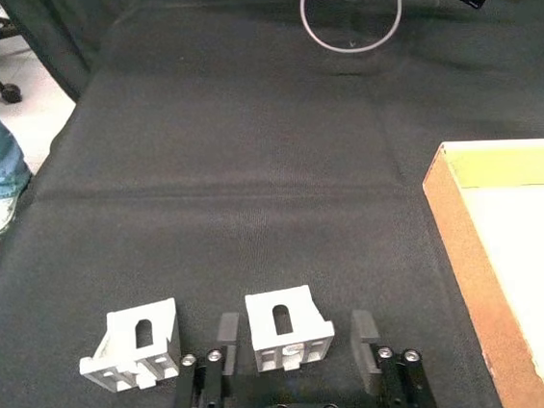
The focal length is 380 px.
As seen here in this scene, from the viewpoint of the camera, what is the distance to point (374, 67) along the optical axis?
1.127 ft

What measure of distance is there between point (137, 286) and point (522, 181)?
25.9 cm

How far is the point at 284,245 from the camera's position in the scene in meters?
0.23

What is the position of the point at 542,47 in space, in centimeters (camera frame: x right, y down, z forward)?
(26.6, -15.4, 36.8)

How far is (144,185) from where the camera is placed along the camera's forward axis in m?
0.26

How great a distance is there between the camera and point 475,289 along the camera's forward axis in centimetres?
20.2

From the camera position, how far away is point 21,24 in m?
0.96

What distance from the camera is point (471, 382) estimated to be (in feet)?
0.62

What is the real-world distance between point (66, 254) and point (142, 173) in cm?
7.3

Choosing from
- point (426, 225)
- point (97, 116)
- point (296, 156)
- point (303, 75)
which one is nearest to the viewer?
point (426, 225)

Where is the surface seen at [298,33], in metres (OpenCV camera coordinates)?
(0.027, -0.172, 0.376)

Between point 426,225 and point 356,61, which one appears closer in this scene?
point 426,225

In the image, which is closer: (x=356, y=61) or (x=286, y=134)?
(x=286, y=134)

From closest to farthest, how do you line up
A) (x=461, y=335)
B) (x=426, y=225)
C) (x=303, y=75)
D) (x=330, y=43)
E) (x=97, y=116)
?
1. (x=461, y=335)
2. (x=426, y=225)
3. (x=97, y=116)
4. (x=303, y=75)
5. (x=330, y=43)

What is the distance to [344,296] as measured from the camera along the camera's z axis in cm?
21.5

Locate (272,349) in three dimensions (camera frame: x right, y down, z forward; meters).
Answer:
(0.000, 0.064, 0.168)

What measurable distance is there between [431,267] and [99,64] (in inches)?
12.91

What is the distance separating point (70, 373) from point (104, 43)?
312 mm

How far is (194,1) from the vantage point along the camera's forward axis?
41.1 centimetres

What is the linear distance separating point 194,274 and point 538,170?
23.2cm

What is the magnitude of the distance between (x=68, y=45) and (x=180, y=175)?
96.2 cm

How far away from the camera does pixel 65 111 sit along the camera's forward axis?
1.34 m

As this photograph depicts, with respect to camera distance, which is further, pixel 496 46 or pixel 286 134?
pixel 496 46
